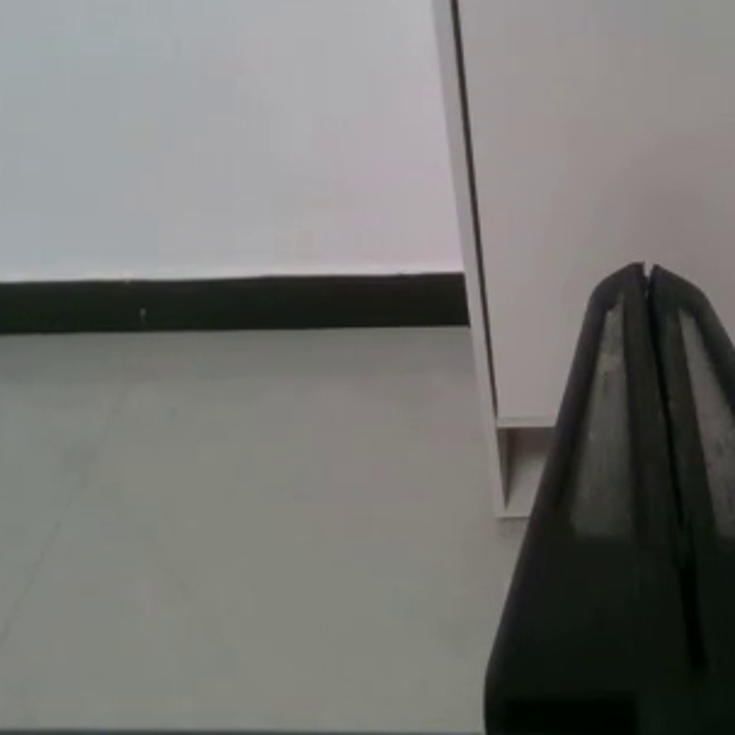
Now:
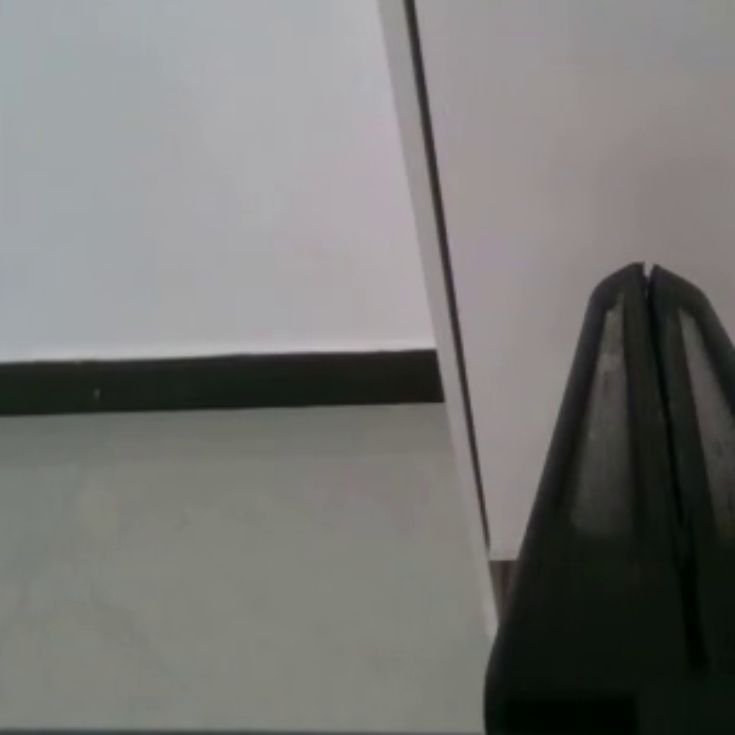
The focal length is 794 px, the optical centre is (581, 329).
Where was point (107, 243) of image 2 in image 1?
[160, 167]
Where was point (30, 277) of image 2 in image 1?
[89, 199]
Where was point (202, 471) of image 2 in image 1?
[238, 379]
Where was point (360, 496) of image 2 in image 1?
[380, 399]
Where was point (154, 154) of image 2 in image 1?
[205, 83]
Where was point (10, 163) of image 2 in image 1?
[79, 91]
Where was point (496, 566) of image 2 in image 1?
[505, 433]
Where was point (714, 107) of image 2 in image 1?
[685, 0]
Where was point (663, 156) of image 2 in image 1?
[645, 41]
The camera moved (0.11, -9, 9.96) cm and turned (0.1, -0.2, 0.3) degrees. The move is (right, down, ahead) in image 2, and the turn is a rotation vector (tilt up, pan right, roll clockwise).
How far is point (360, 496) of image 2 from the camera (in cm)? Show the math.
Same point in image 1: (380, 399)
Lens distortion: small
Corrected for the turn = (380, 399) rotated by (-0.1, 0.2, -0.3) degrees = (383, 401)
Shift in y = 401 - 496 = -95 px
Pixels from centre = 401 - 329 = 72 px
Depth = (focal length × move down - pixels from centre × move ahead) / shift = (794 × (-9) - 72 × 9.96) / (-95) = (-7146 - 717.12) / (-95) = -7863.12 / (-95) = 82.8 cm
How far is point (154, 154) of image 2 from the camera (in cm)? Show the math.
Same point in image 1: (205, 83)
Lens distortion: small
Corrected for the turn = (205, 83) rotated by (-0.1, 0.2, -0.3) degrees = (207, 87)
Shift in y = 87 - 154 = -67 px
Pixels from centre = 87 - 329 = -242 px
Depth = (focal length × move down - pixels from centre × move ahead) / shift = (794 × (-9) - (-242) × 9.96) / (-67) = (-7146 - (-2410.32)) / (-67) = -4735.68 / (-67) = 70.7 cm
